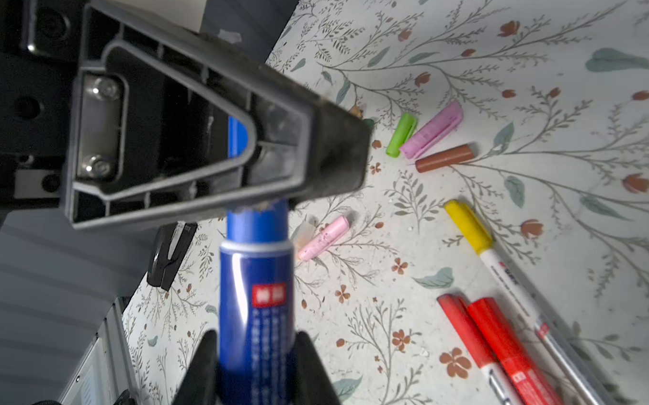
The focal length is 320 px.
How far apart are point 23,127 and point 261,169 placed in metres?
0.076

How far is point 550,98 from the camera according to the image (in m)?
0.263

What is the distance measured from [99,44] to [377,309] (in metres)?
0.253

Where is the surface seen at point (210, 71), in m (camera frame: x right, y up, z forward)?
(-0.026, 0.028, 0.067)

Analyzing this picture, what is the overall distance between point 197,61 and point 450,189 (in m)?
0.247

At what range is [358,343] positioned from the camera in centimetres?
27.5

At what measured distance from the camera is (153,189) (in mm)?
74

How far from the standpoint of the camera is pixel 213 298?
15.71 inches

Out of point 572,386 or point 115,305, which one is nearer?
point 572,386

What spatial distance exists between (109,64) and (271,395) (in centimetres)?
8.7

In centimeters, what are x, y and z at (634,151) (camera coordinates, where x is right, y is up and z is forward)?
(17.5, 3.0, 22.6)

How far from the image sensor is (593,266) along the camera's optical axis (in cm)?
21.8

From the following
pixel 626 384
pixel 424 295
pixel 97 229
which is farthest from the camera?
pixel 424 295

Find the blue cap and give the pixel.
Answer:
[258,220]

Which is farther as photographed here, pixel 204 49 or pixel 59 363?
pixel 59 363

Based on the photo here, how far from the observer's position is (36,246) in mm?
455

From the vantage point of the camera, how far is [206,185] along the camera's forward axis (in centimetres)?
7.1

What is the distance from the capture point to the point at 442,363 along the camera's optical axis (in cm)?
24.0

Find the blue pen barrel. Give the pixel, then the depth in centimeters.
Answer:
(252,298), 7.1 centimeters
